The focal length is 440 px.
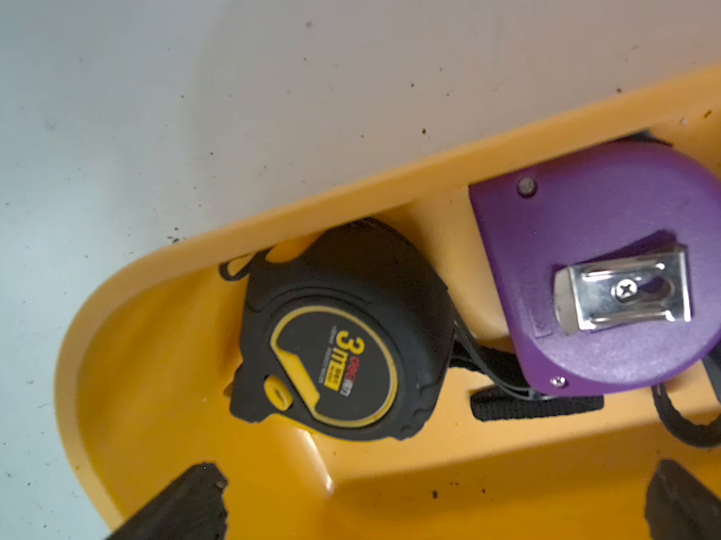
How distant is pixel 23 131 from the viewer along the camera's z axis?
168 mm

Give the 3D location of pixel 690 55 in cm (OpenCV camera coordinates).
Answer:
(9.5, -5.8, 10.7)

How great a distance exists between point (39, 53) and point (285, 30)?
0.082m

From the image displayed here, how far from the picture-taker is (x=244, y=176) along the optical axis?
0.155 meters

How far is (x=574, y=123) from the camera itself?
0.065 metres

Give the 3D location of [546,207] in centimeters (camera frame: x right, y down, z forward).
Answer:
(4.8, -1.5, 10.4)

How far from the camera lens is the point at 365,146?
14.1cm

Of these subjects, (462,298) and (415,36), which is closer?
(415,36)

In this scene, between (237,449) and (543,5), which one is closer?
(543,5)

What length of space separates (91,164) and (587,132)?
0.536ft

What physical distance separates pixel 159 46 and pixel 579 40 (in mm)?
128

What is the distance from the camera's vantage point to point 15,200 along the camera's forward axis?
0.589 feet

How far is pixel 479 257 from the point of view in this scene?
14.3 cm

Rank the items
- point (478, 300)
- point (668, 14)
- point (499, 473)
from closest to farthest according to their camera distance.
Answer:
1. point (668, 14)
2. point (478, 300)
3. point (499, 473)

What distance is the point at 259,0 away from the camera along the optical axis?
13.2cm

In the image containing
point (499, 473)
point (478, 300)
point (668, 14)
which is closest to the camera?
point (668, 14)

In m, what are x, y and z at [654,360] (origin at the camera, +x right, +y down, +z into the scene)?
(0.082, 0.024, 0.111)

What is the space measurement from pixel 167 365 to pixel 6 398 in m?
0.122

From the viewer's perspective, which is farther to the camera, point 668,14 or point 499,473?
point 499,473

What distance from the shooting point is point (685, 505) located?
76 millimetres

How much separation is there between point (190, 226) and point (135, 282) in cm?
7.3

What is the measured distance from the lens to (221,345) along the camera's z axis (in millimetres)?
163

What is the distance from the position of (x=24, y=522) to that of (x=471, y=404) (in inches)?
9.06
